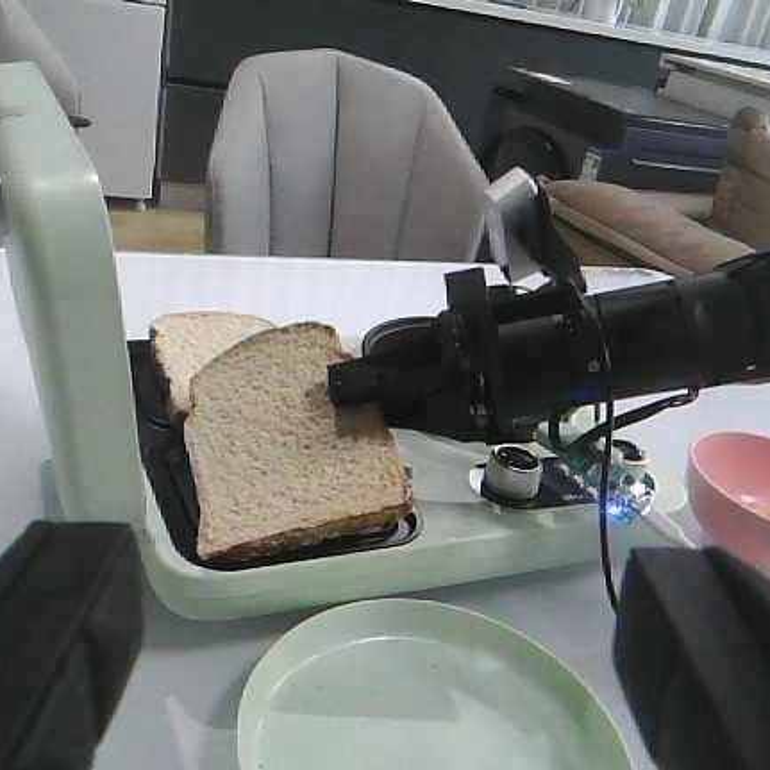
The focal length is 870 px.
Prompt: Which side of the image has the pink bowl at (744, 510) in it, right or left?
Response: right

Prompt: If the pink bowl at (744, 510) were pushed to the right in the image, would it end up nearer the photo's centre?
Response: no

